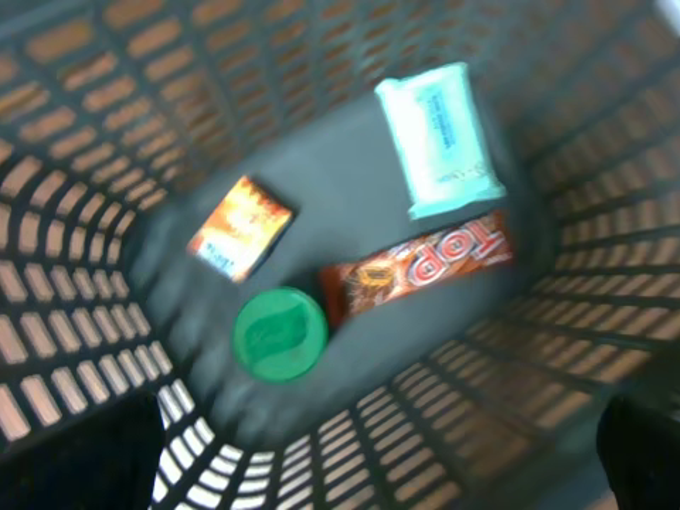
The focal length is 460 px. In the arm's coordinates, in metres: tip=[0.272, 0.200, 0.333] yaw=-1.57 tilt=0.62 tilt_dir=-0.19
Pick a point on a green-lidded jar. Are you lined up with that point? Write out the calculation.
Green-lidded jar: pixel (281, 320)
Spot straight below the gripper: (326, 347)
Gap right in the picture ≈ -0.035 m
Gap up in the picture ≈ 0.022 m
Picture right, in the arm's axes = (cos(yaw), sin(yaw)) = (cos(-1.57), sin(-1.57)) = (0.001, -1.000)
Picture up, in the arm's axes = (-sin(yaw), cos(yaw)) = (1.000, 0.001)
Move = gap right · picture right + gap up · picture up = -0.035 · (0.001, -1.000) + 0.022 · (1.000, 0.001) = (0.022, 0.035) m
Target = tip + move = (0.272, 0.200) + (0.022, 0.035) = (0.294, 0.235) m
Distance to move = √(0.022² + 0.035²) = 0.041 m
Lined up (within 0.02 m)? 0.041 ≥ 0.02, so no
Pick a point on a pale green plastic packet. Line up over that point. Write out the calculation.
Pale green plastic packet: pixel (425, 99)
Spot straight below the gripper: (326, 347)
Gap right in the picture ≈ 0.081 m
Gap up in the picture ≈ 0.220 m
Picture right, in the arm's axes = (cos(yaw), sin(yaw)) = (cos(-1.57), sin(-1.57)) = (0.001, -1.000)
Picture up, in the arm's axes = (-sin(yaw), cos(yaw)) = (1.000, 0.001)
Move = gap right · picture right + gap up · picture up = 0.081 · (0.001, -1.000) + 0.220 · (1.000, 0.001) = (0.220, -0.081) m
Target = tip + move = (0.272, 0.200) + (0.220, -0.081) = (0.492, 0.119) m
Distance to move = √(0.220² + (-0.081)²) = 0.234 m
Lined up before the move (within 0.02 m)? 0.234 ≥ 0.02, so no
